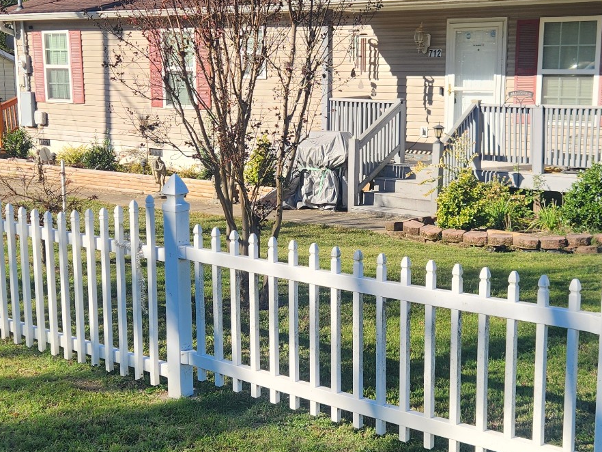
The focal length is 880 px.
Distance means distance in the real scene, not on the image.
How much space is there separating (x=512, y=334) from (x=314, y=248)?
1.23 meters

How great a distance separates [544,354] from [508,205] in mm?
7404

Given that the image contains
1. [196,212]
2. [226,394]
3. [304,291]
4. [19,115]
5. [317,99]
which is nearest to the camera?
[226,394]

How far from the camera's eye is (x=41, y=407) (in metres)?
5.29

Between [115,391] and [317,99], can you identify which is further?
[317,99]

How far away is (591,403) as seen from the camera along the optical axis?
210 inches

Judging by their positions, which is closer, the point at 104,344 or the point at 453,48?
the point at 104,344

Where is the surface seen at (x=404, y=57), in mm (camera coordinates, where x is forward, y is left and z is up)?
(14885, -1745, 2827)

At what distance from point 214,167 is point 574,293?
3838 mm

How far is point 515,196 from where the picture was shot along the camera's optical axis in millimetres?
11801

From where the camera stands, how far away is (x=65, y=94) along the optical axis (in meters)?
20.0

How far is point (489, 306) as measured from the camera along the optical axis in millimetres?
4223

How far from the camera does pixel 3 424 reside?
198 inches

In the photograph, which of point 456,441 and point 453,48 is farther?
point 453,48

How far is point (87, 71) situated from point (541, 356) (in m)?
16.9

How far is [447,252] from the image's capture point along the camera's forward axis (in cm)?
1005

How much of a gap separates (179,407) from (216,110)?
9.79 ft

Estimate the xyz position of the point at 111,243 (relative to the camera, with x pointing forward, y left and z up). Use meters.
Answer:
(5.77, 1.23, -0.12)

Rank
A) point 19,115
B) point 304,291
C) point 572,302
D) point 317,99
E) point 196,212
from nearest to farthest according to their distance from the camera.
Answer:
point 572,302 → point 304,291 → point 196,212 → point 317,99 → point 19,115

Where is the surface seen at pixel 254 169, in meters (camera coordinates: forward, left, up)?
(10.85, 0.56, 0.69)

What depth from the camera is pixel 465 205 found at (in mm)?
11360

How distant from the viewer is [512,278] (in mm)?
4130

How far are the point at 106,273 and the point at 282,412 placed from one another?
1380 millimetres
